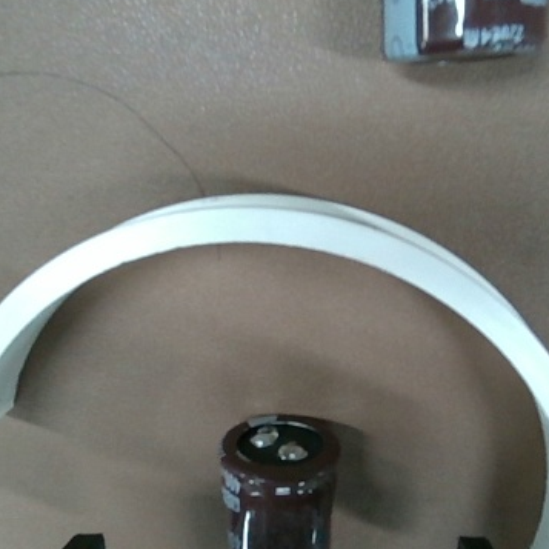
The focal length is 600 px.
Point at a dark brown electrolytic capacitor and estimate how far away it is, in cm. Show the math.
Position in the image: (279, 545)
Edges: (229, 542), (329, 542)
Size in the image = 329 - 229 = 100 px
Physical size ≈ 2.5 cm
Depth = focal length * physical size / size in the image = 600 * 2.5 / 100 = 15.0 cm
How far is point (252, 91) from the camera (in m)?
0.130
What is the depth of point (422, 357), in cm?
15.1
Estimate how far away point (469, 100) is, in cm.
12.8
